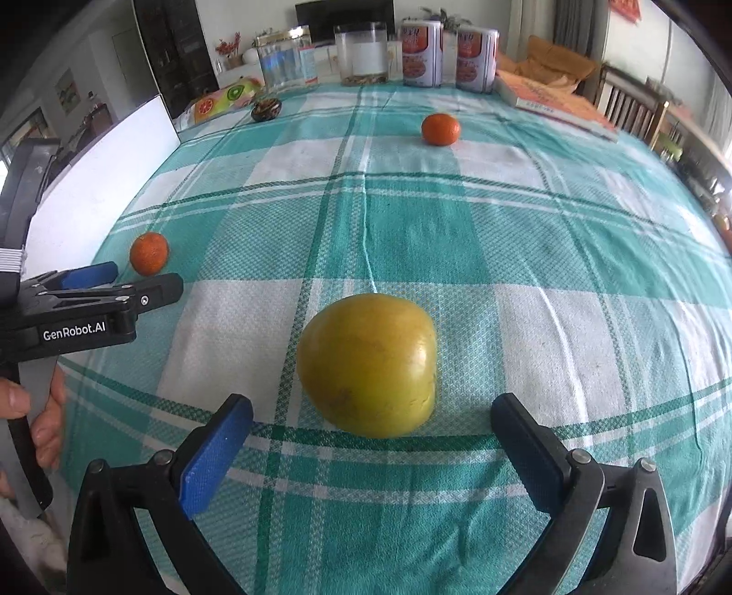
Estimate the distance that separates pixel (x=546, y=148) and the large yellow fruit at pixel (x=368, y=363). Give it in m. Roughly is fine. 0.31 m.
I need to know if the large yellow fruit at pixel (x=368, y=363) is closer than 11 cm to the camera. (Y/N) Y.
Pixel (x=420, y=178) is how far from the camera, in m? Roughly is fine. 0.19 m.
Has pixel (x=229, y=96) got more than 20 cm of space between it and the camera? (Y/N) Y.
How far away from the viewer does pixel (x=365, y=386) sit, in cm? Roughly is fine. 8 cm.
